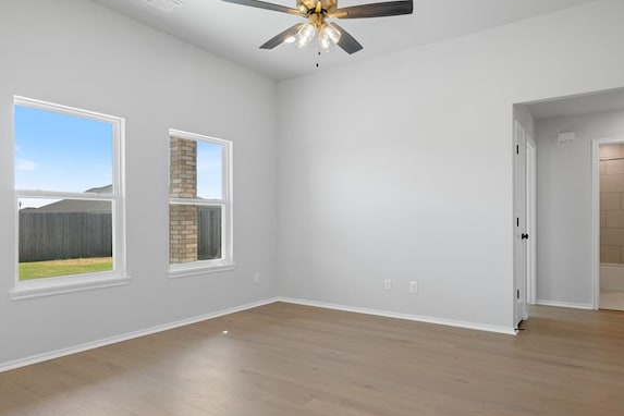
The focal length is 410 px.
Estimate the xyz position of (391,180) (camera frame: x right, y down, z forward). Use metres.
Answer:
(0.93, -0.32, 4.80)

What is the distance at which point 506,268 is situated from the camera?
4054 mm

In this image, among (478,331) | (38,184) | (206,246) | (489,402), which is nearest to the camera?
(489,402)

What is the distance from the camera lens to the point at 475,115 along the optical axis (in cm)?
427

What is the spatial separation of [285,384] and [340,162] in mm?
3073

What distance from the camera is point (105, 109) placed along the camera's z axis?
372 centimetres

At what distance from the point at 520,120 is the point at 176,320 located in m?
4.26

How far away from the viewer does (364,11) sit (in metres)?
2.65

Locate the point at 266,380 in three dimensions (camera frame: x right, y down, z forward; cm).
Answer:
(-32, 120, 284)

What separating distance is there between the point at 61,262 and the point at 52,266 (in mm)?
76

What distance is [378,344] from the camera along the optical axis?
3672mm

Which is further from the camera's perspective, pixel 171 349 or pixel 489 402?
pixel 171 349

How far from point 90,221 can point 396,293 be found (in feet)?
10.7

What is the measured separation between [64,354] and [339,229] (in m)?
3.16

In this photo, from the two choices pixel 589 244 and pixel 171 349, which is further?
pixel 589 244

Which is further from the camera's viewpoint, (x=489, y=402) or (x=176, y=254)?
(x=176, y=254)

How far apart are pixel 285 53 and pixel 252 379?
141 inches

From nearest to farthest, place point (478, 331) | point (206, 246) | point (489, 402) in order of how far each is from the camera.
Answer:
point (489, 402), point (478, 331), point (206, 246)

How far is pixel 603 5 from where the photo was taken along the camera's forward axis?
3.62 metres

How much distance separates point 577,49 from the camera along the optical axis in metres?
3.74

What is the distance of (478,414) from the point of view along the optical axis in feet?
7.62

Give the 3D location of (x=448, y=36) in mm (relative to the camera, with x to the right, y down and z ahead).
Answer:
(1429, -1799, 4339)

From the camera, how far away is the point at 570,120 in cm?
546
